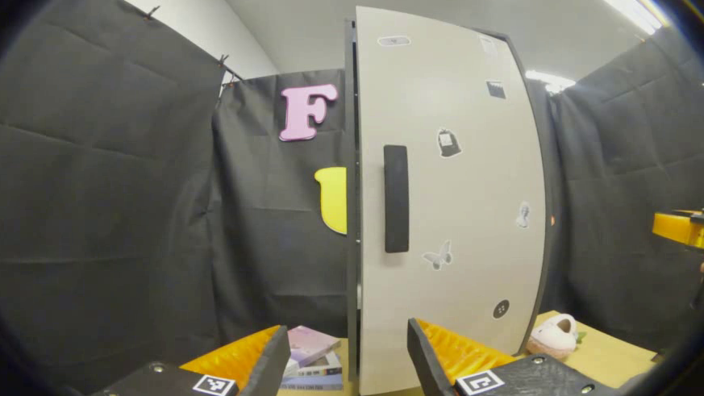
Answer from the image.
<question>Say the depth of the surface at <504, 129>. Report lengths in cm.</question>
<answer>43cm</answer>
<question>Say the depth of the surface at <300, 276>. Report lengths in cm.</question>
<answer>103cm</answer>
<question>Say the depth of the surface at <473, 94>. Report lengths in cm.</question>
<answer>43cm</answer>
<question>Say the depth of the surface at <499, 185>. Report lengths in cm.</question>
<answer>42cm</answer>
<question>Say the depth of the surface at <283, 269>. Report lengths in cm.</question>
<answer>104cm</answer>
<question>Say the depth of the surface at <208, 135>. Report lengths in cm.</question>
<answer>114cm</answer>
